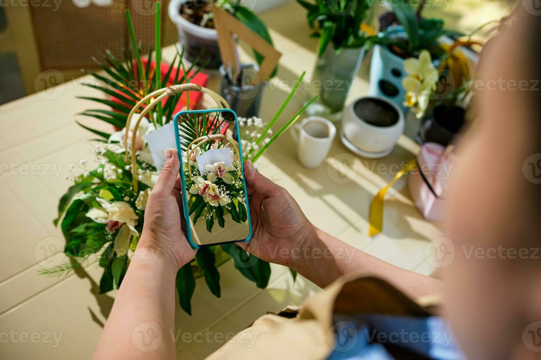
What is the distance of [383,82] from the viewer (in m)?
1.09

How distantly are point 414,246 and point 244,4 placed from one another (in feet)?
2.88

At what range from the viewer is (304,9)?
1457mm

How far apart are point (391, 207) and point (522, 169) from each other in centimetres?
71

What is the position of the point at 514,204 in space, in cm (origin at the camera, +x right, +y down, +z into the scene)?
(15, 1, 25)

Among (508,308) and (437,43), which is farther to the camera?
(437,43)

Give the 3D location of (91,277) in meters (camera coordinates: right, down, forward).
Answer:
(-0.32, 0.18, 0.73)

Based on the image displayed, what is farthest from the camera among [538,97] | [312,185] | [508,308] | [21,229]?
[312,185]

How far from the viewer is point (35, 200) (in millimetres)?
822

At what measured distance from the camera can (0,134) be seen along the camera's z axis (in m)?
0.91

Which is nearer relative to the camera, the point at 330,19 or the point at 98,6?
the point at 330,19

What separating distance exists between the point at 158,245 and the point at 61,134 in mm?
521

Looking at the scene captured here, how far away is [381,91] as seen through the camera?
110 centimetres

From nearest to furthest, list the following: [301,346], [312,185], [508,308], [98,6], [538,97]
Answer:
[538,97] → [508,308] → [301,346] → [312,185] → [98,6]

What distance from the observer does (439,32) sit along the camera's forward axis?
1.03 meters

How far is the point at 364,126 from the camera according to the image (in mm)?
943

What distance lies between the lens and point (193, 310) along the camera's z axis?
0.71 metres

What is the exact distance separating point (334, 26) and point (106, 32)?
28.3 inches

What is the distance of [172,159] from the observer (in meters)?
0.60

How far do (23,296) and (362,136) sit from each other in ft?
2.48

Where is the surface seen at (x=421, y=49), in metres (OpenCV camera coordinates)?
(0.39, -0.34, 1.05)

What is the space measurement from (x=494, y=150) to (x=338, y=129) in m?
0.83

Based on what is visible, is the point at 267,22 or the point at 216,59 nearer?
the point at 216,59
